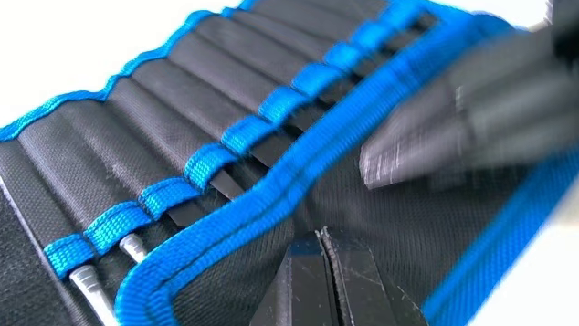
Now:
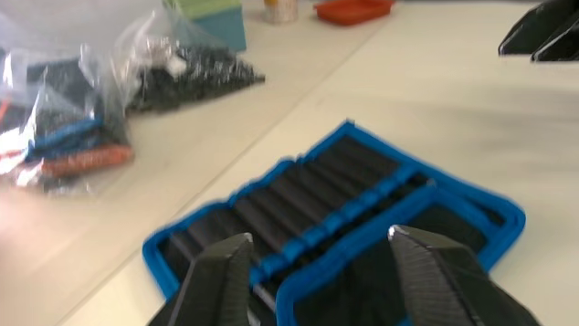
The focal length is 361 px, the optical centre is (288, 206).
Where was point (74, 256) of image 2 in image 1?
out of view
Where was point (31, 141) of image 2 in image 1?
out of view
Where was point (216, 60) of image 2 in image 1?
out of view
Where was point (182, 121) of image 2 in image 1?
out of view
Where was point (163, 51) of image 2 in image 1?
out of view
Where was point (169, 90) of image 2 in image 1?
out of view
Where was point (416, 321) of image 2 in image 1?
on the gripper
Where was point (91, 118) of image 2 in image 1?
out of view
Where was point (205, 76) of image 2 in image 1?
out of view
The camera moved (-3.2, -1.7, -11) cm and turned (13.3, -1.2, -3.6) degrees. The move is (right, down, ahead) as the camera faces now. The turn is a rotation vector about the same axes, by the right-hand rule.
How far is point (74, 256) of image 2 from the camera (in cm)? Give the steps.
Same point in image 1: out of view, so can't triangulate
Depth by eye ≈ 26.6 cm
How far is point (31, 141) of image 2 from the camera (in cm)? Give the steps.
Same point in image 1: out of view, so can't triangulate
Depth by eye ≈ 32.1 cm
